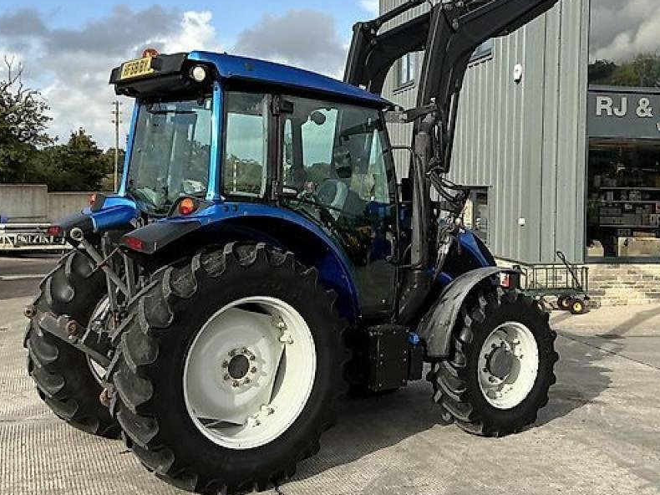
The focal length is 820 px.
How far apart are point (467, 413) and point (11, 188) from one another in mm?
26337

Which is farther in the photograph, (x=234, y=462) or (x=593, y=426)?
(x=593, y=426)

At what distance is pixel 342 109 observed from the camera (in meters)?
5.32

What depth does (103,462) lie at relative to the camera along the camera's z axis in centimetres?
517

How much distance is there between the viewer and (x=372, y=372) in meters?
5.27

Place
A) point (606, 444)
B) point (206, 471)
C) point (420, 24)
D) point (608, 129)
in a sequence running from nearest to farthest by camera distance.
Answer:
point (206, 471), point (606, 444), point (420, 24), point (608, 129)

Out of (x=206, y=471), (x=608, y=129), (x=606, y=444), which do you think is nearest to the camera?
(x=206, y=471)

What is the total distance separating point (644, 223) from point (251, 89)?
9.40 m

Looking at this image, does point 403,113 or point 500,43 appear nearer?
point 403,113

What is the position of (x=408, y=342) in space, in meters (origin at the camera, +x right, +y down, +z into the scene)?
(0.52, 0.62, 5.42)

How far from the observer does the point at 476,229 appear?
1475cm

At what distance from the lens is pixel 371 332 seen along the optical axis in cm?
528

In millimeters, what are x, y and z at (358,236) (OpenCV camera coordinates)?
(191, -76, 5388)

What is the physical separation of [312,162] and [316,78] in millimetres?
536

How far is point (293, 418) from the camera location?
4.76 m

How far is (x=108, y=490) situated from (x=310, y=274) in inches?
63.8

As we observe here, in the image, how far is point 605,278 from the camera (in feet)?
40.5

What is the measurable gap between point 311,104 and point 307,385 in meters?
1.73

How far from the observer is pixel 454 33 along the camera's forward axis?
6.06 meters

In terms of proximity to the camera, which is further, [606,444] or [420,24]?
[420,24]

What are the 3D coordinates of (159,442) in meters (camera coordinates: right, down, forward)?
(-0.86, 0.98, 4.26)

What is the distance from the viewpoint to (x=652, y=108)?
12297 millimetres

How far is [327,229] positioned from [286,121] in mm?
733
